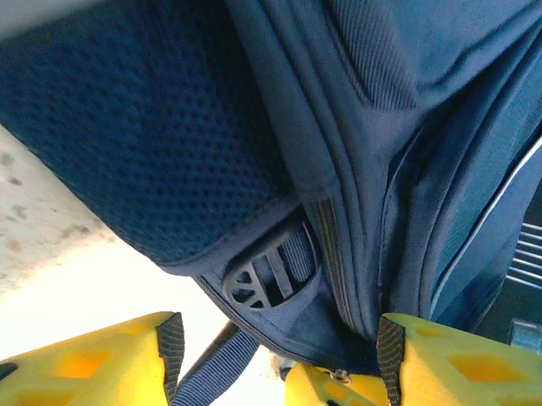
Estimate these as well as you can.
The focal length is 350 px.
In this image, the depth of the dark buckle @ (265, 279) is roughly 12.3 cm.
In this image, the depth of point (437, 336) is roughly 7.5 cm.
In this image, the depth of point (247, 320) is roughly 13.2 cm.
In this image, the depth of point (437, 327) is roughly 7.9 cm.
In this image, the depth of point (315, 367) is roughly 17.7 cm.
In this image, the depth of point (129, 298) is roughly 12.1 cm.
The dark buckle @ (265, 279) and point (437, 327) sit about 5.9 cm from each other.
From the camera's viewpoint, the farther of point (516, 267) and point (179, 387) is point (516, 267).
